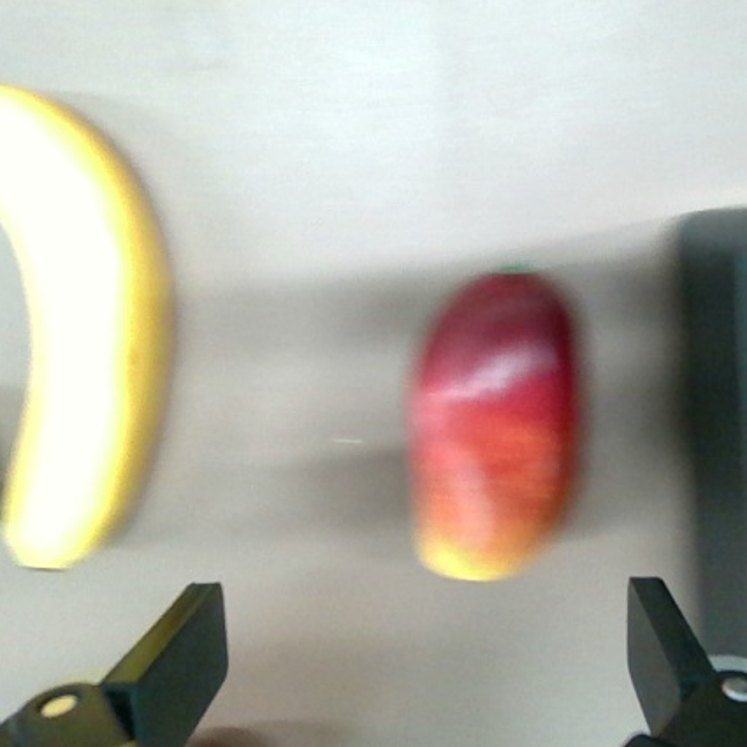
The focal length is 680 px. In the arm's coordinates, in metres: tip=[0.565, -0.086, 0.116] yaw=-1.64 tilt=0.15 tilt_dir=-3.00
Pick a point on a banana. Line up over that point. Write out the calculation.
Banana: at (67, 199)
Going straight down, the gripper lands at: (436, 464)
Gap right in the image ~ -0.124 m
Gap up in the image ~ 0.094 m
Image right, in the arm's axes = (cos(yaw), sin(yaw)) = (cos(-1.64), sin(-1.64)) = (-0.069, -0.998)
Image up, in the arm's axes = (-sin(yaw), cos(yaw)) = (0.998, -0.069)
Move = gap right * image right + gap up * image up = -0.124 * (-0.069, -0.998) + 0.094 * (0.998, -0.069) = (0.102, 0.117) m
Goal = tip + move = (0.565, -0.086) + (0.102, 0.117) = (0.667, 0.031) m
Distance to move = sqrt(0.102**2 + 0.117**2) = 0.155 m
Lined up before moving (within 0.02 m)? 0.155 >= 0.02, so no
